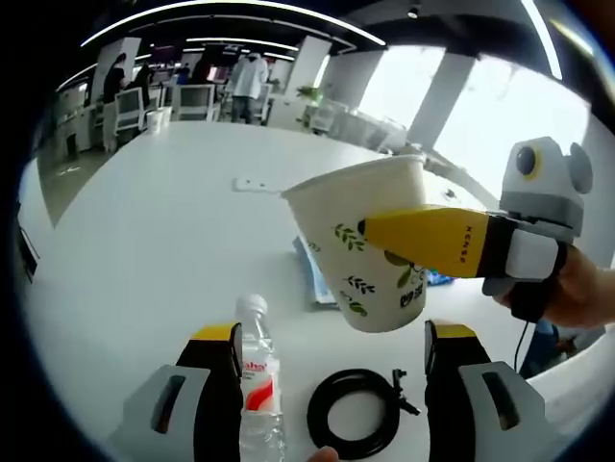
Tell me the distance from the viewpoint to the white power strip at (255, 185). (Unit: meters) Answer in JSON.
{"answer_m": 0.409}

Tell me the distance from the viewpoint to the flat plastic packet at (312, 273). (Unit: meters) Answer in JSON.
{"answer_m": 0.254}

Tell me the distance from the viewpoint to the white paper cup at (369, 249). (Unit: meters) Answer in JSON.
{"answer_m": 0.081}

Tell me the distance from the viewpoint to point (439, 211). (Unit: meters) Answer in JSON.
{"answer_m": 0.064}

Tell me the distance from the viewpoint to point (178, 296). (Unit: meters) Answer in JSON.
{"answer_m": 0.184}

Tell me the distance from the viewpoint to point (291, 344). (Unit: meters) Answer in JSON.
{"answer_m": 0.200}

